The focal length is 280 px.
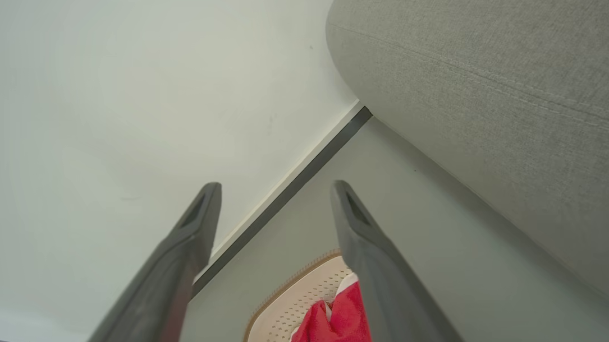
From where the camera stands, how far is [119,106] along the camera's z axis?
557mm

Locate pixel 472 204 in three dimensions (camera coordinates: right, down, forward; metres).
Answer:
(0.289, 0.058, 0.485)

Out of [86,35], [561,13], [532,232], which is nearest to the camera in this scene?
[561,13]

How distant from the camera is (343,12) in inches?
16.34

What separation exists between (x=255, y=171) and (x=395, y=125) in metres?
0.414

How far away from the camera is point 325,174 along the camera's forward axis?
778mm

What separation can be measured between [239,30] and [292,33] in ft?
0.368

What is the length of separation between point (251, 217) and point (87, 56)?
21.22 inches

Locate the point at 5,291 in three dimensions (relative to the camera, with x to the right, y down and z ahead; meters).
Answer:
(-0.863, 0.348, 0.686)

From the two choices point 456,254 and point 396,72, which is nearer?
point 396,72

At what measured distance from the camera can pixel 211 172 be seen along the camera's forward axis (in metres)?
0.700

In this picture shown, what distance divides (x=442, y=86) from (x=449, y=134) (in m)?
0.049

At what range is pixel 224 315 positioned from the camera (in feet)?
2.548

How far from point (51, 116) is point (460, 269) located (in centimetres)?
82.3

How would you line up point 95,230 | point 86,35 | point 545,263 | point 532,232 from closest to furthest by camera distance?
point 532,232
point 545,263
point 86,35
point 95,230

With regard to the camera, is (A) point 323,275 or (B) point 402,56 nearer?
(B) point 402,56

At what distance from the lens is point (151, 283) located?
0.068 meters

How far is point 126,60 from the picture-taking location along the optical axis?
0.522 m

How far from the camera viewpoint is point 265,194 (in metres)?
0.789

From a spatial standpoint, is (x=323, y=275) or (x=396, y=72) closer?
(x=396, y=72)

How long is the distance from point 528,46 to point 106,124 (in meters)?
0.689

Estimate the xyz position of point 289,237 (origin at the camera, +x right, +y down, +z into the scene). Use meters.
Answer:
(-0.042, 0.186, 0.752)

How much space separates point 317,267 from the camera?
0.474m
